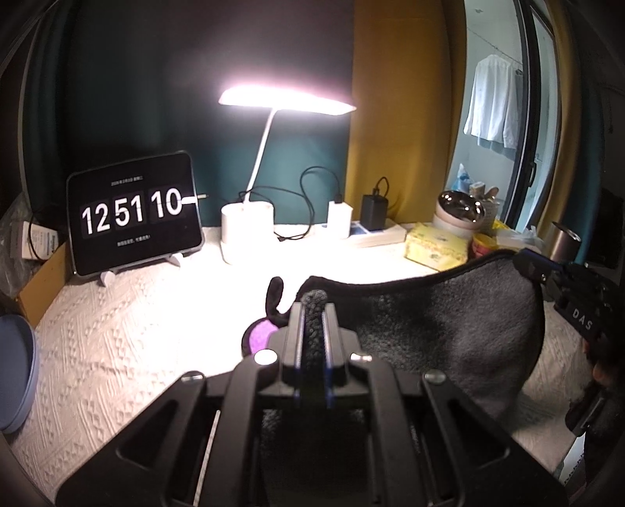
Q1. What's the distance from my viewpoint to the tablet clock in centimeters? No need to be exact. Not visible? Then just say 'absent'.
A1. 31 centimeters.

Q2. Find a power strip and give the pixel. Not visible? Then just say 'absent'.
A2. (374, 230)

Q3. So how far away from us is the point at (419, 178) in this picture in centimeters? No need to be exact.
A3. Somewhere near 48 centimeters.

Q4. Let me know the depth of the white textured tablecloth located at (116, 332). Report lengths in centimeters. No need to be exact. Not visible? Then just say 'absent'.
A4. It's about 21 centimeters away.

